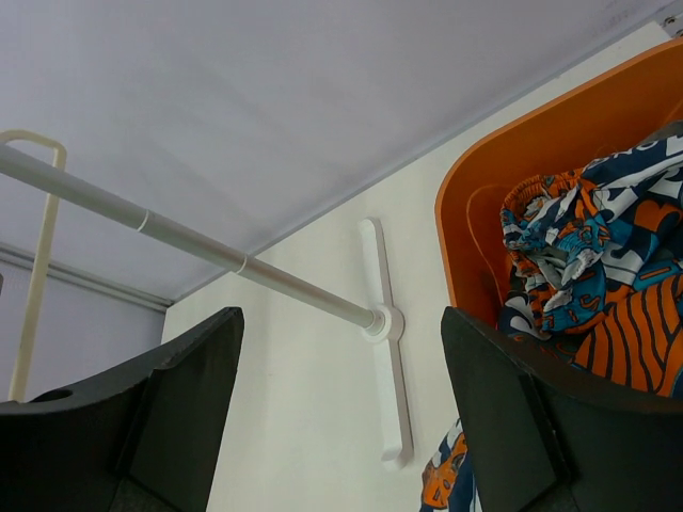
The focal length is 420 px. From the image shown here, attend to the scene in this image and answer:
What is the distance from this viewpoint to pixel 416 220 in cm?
64.7

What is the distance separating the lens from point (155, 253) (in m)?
0.919

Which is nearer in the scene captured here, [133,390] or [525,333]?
[133,390]

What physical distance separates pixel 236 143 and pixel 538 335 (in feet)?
1.764

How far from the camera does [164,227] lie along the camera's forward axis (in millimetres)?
368

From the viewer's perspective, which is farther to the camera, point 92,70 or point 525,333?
point 92,70

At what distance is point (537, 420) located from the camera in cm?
7.7

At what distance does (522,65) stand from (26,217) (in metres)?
0.904

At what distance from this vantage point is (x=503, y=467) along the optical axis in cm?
9.4

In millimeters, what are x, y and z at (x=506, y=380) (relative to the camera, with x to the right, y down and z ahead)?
(35, 26, 92)

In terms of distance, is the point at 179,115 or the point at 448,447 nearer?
the point at 448,447

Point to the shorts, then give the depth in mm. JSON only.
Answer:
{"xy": [598, 267], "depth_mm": 327}

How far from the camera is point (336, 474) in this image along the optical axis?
0.561 m

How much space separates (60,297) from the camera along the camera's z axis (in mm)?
920

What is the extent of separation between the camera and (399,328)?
1.896ft

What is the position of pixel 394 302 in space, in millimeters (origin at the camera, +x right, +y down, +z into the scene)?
(71, 61, 612)

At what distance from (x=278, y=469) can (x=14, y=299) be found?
664 millimetres
